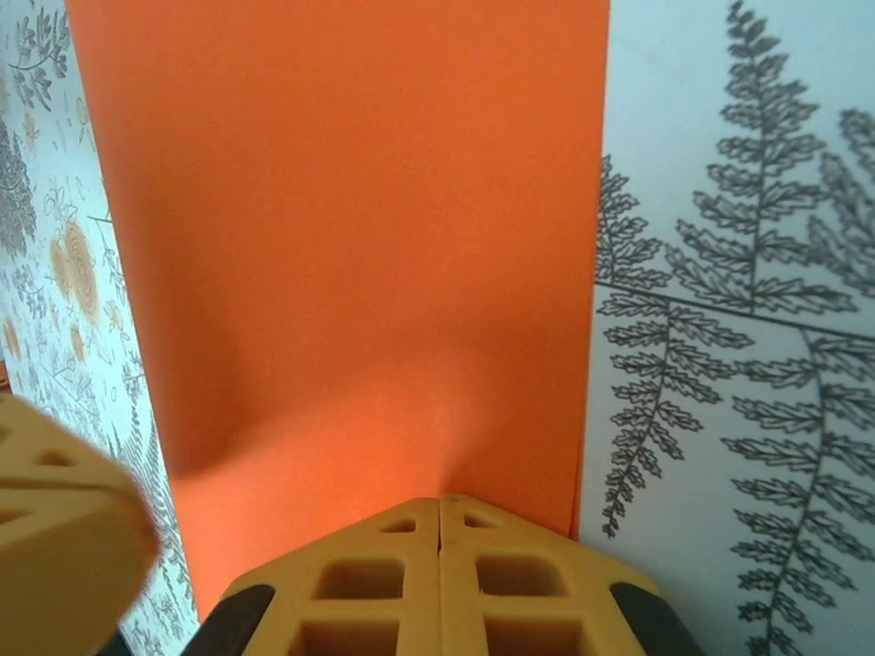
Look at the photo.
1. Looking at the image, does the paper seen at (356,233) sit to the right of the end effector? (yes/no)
No
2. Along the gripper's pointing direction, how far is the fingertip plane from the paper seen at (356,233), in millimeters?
20 mm
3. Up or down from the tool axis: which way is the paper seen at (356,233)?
Up
